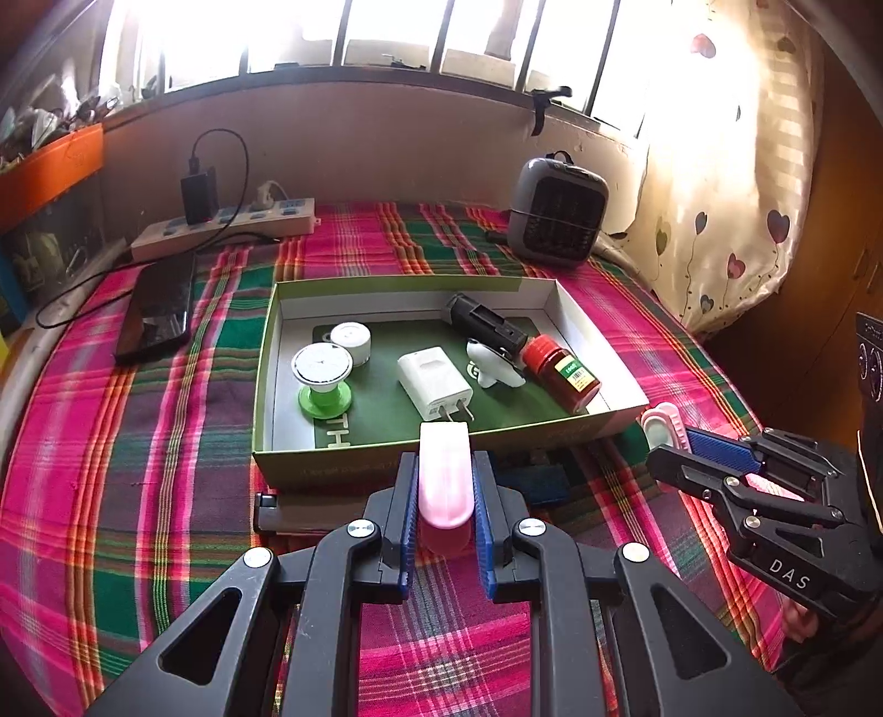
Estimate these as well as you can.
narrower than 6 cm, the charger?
Yes
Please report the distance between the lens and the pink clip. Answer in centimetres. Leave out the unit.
10.7
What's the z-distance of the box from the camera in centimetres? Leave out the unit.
16.5
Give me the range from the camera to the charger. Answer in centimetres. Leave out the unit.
19.8
